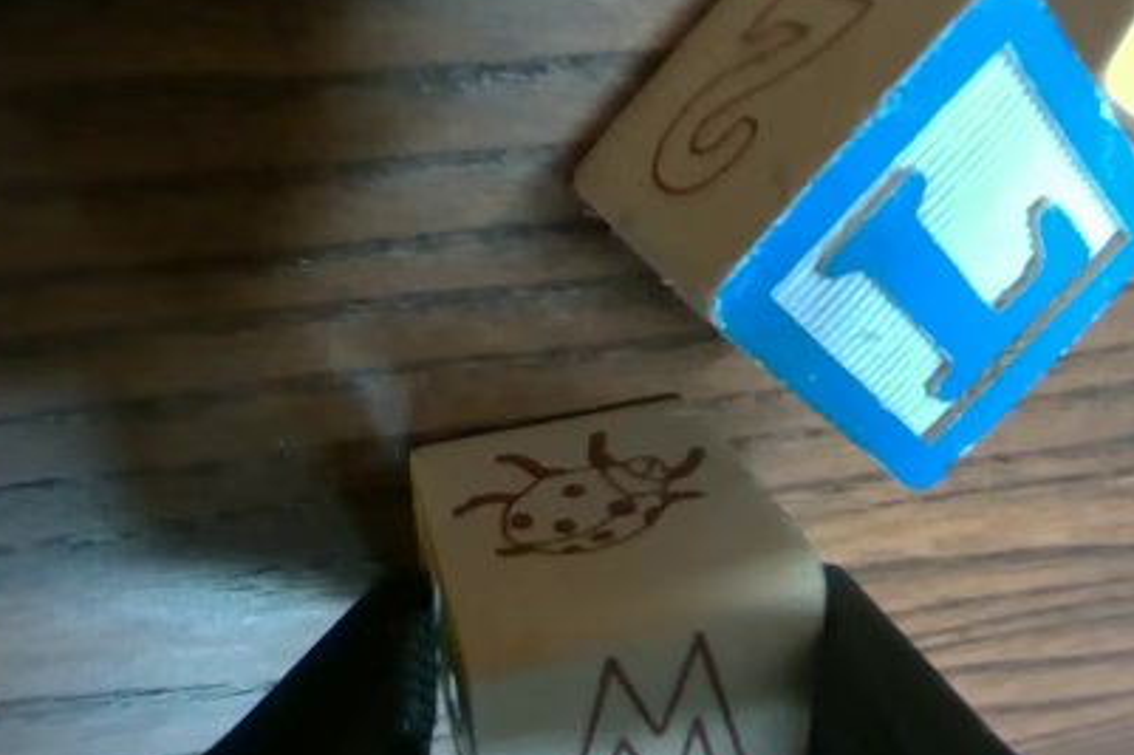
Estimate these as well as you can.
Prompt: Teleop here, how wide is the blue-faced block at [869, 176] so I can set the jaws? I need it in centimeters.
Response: 4.1 centimeters

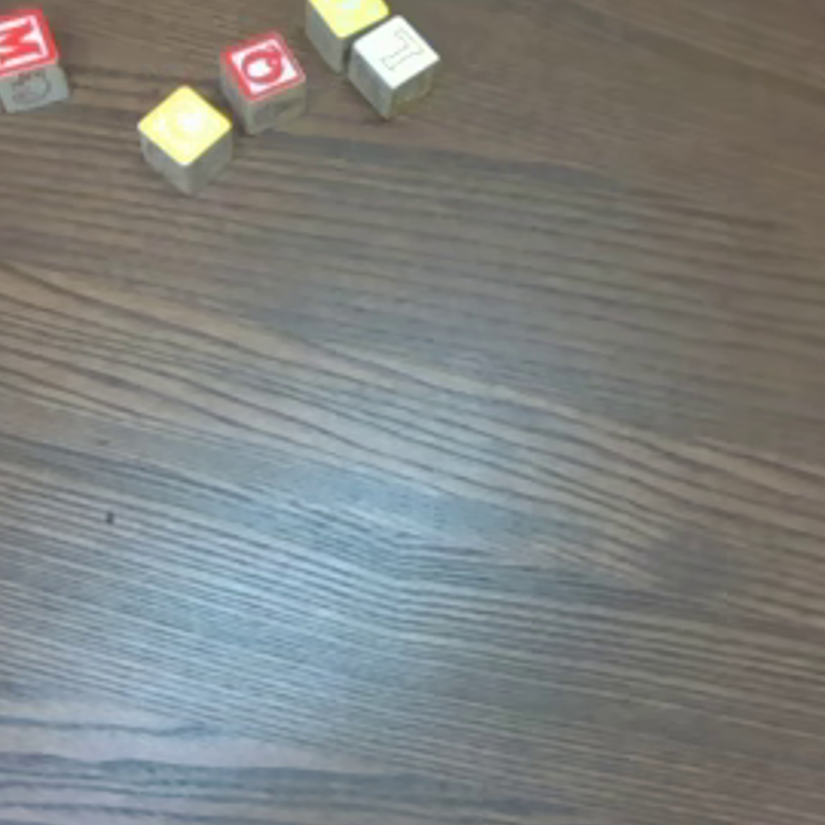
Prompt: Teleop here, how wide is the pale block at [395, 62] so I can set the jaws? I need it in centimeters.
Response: 3.9 centimeters

